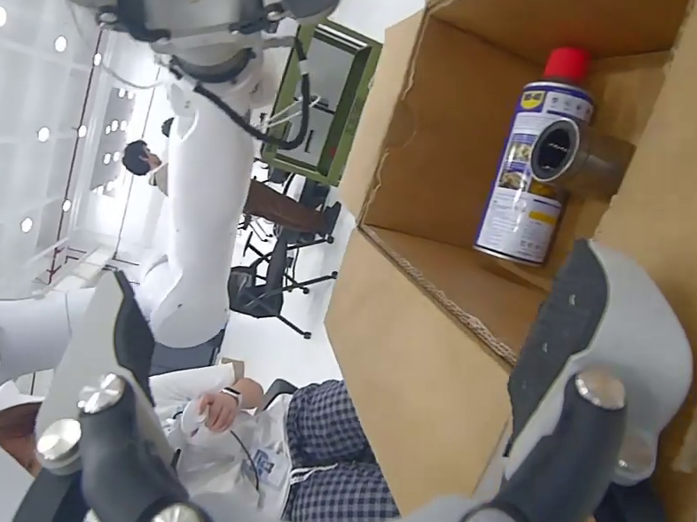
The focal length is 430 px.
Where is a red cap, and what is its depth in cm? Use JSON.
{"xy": [567, 60], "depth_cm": 37.1}
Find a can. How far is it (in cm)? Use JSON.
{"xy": [536, 159], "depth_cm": 34.2}
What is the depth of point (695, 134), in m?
0.141
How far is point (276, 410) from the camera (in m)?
1.096
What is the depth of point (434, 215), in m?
0.482
